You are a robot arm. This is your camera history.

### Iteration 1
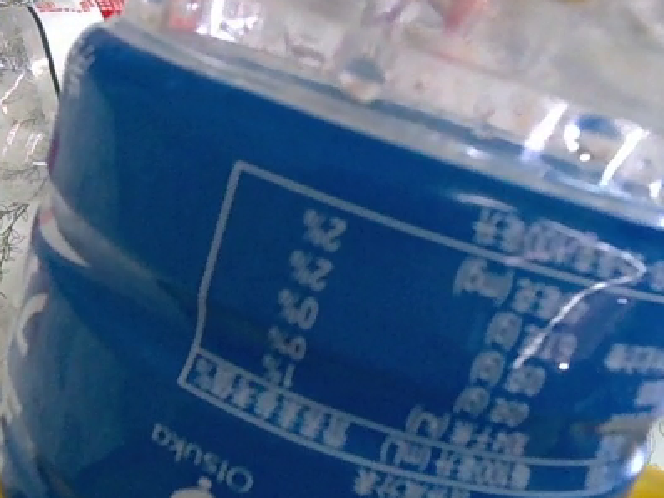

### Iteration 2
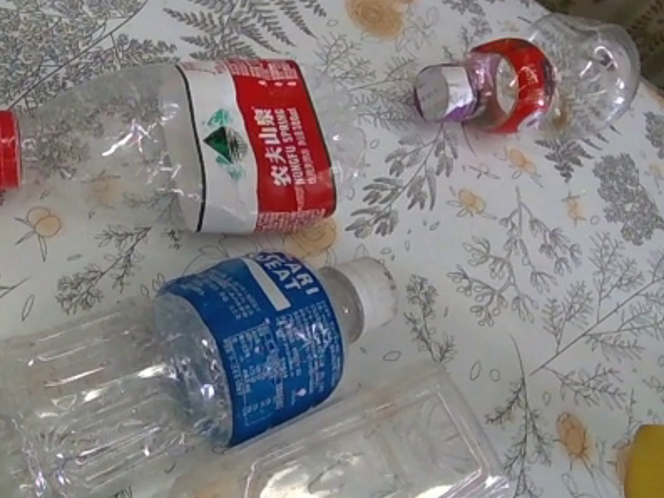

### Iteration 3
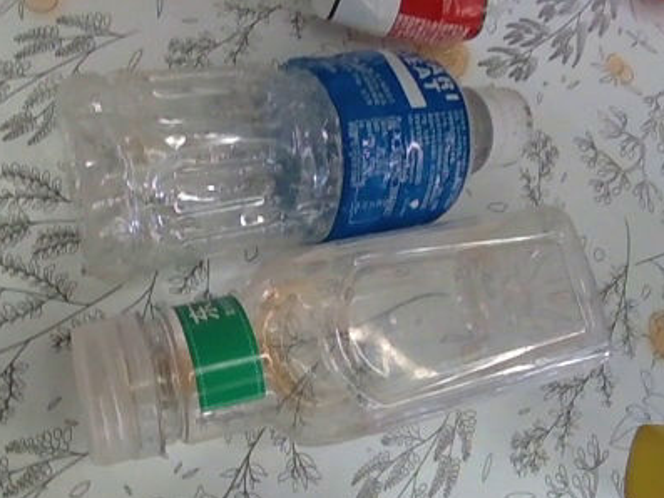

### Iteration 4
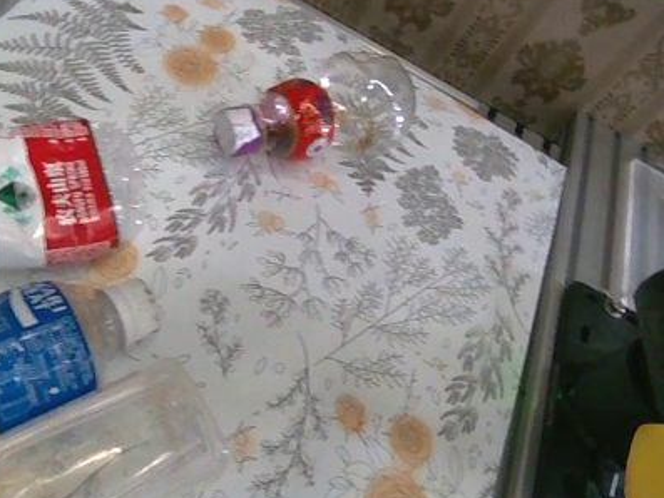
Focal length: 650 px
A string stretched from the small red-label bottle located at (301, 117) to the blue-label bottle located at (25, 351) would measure 229 mm.
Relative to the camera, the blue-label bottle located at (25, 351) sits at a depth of 264 mm.
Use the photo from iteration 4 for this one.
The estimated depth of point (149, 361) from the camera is 349 mm.
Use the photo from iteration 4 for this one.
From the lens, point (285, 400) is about 369 mm away.
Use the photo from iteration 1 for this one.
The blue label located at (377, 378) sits 52 mm from the camera.
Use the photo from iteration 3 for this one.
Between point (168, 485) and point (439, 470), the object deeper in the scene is point (439, 470).
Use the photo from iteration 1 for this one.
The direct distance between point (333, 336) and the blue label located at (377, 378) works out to 5 mm.
